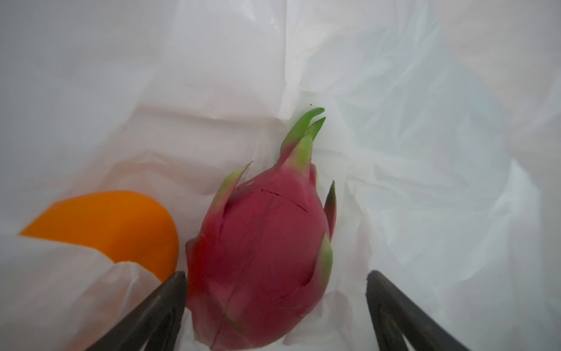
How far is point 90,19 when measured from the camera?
13.3 cm

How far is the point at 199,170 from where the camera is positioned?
0.161 m

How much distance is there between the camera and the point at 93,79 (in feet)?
0.436

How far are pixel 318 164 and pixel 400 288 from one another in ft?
0.594

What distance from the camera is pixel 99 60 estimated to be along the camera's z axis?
13.5 cm

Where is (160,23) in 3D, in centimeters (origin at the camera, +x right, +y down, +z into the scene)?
(-9.4, -11.1, 15.1)

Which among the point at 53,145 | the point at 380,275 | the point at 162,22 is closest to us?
the point at 380,275

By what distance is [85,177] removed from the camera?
13.1 cm

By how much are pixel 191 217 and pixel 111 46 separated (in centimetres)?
12.9

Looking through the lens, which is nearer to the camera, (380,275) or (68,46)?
(380,275)

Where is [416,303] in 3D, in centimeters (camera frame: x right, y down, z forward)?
(17.3, 15.1, 26.0)

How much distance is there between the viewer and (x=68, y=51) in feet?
0.418

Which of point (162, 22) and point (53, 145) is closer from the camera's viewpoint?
point (53, 145)

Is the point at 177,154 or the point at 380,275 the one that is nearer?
the point at 380,275

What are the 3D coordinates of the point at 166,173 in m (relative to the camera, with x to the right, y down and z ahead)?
(-0.088, -0.002, 0.152)

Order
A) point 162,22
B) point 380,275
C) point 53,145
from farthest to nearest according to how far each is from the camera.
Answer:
point 162,22, point 53,145, point 380,275

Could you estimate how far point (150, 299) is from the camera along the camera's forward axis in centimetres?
7.5

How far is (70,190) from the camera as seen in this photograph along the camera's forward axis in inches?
5.02

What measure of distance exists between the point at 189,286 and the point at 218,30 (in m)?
0.185

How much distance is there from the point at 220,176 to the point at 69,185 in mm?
96

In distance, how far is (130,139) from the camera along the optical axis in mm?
142

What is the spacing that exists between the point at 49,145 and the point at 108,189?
0.040 m

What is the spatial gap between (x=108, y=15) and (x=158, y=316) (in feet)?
0.607
